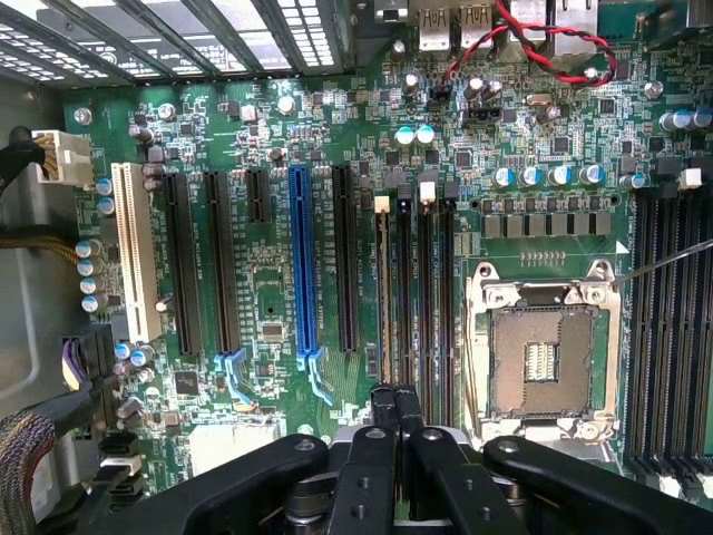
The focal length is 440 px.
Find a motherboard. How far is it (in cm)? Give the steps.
Pixel: (303, 242)
Edge pixels: (83, 250), (675, 249)
Size in the image = sqrt((675 - 83)^2 + (250 - 249)^2) = 592 px
Actual size: about 28.3 cm
Depth = focal length * actual size / size in the image = 440 * 28.3 / 592 = 21.0 cm
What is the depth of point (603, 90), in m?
0.201
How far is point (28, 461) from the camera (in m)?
0.153
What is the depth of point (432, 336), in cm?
21.8
